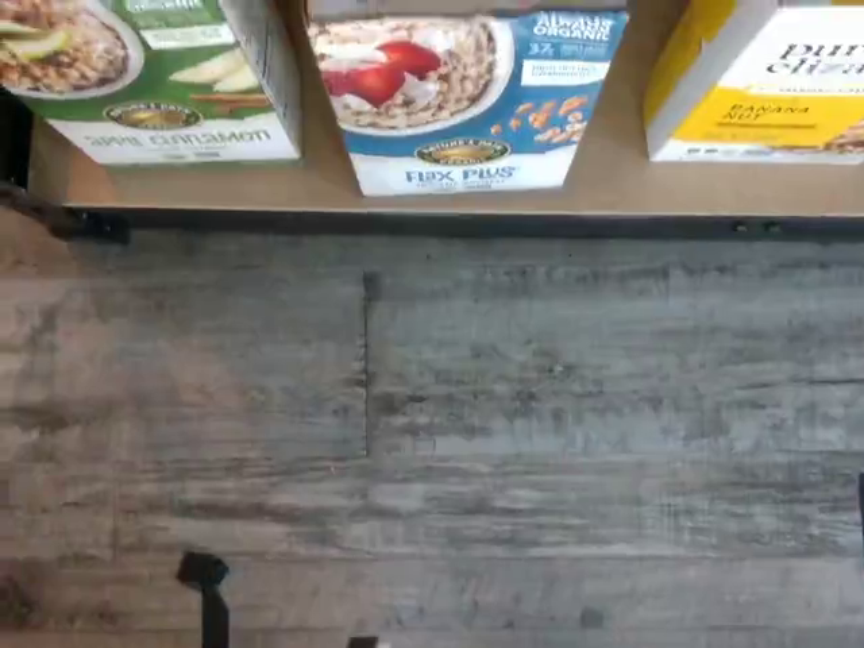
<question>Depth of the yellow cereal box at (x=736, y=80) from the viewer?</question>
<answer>The yellow cereal box at (x=736, y=80) appears at a camera distance of 38 centimeters.</answer>
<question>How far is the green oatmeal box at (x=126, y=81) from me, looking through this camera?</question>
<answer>The distance between the lens and the green oatmeal box at (x=126, y=81) is 39 centimeters.</answer>
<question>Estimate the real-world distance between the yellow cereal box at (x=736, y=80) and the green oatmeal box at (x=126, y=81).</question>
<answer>distance from the yellow cereal box at (x=736, y=80) to the green oatmeal box at (x=126, y=81) is roughly 29 centimeters</answer>
